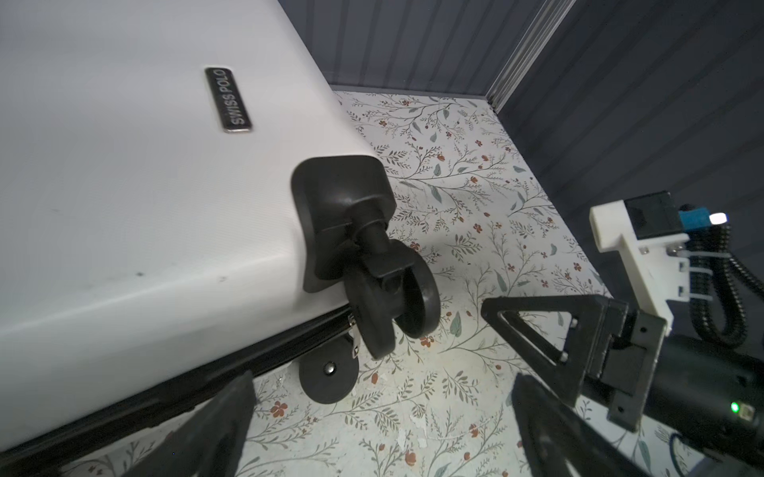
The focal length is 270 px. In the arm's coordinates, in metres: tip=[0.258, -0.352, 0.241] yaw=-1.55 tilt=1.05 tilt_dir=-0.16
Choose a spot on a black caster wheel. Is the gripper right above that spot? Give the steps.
Black caster wheel: pixel (327, 365)
Where the gripper would land: (316, 409)
Gap right in the image ≈ 0.003 m
Gap up in the image ≈ 0.035 m
Image right, in the arm's axes = (cos(yaw), sin(yaw)) = (cos(-1.55), sin(-1.55)) = (0.021, -1.000)
Image up, in the arm's axes = (-sin(yaw), cos(yaw)) = (1.000, 0.021)
Move = gap right × image right + gap up × image up = 0.003 × (0.021, -1.000) + 0.035 × (1.000, 0.021) = (0.035, -0.002) m
Target = tip + move = (0.258, -0.352) + (0.035, -0.002) = (0.293, -0.354) m
Distance to move = √(0.035² + (-0.002)²) = 0.035 m
Lined up (within 0.02 m)? 0.035 ≥ 0.02, so no
